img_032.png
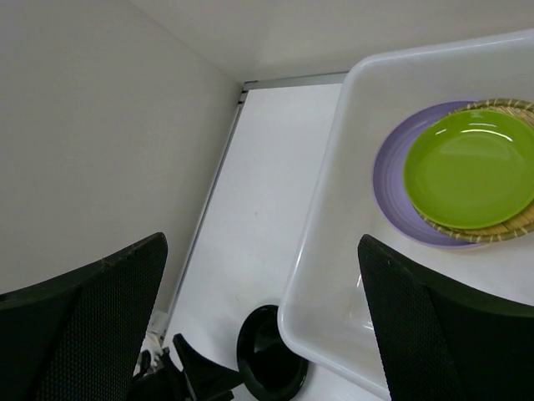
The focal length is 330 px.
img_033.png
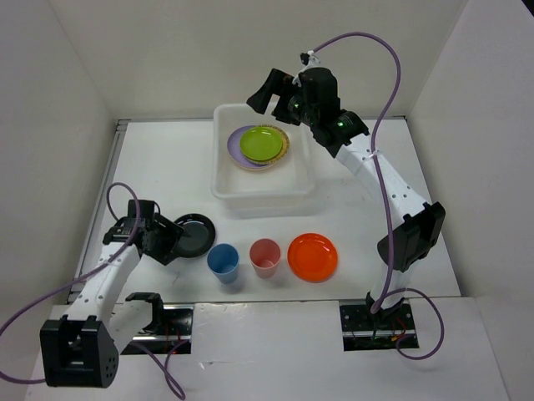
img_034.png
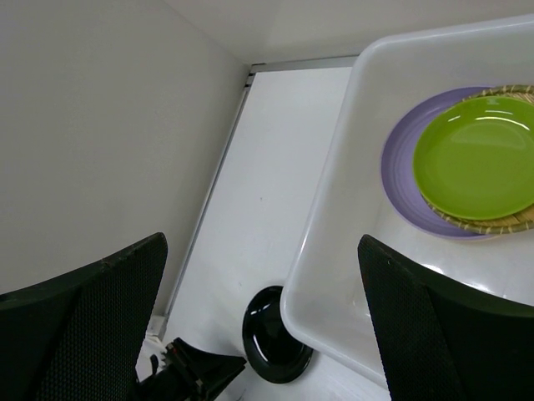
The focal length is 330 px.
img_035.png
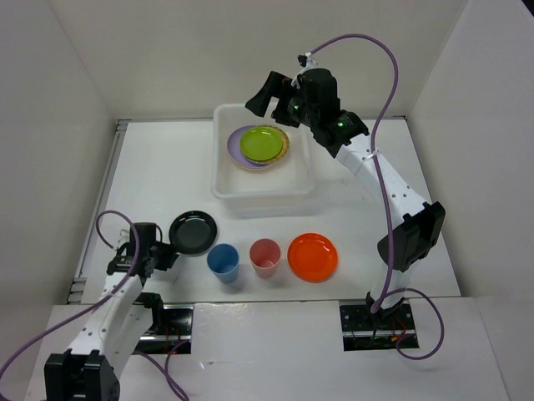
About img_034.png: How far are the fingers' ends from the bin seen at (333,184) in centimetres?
28.4 centimetres
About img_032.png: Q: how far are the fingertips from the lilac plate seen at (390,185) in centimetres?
35.5 centimetres
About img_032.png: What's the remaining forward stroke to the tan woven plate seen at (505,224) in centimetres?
12.9 centimetres
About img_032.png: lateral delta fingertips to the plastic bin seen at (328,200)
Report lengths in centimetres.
right 7.5 centimetres
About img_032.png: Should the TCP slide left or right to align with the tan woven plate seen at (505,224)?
right
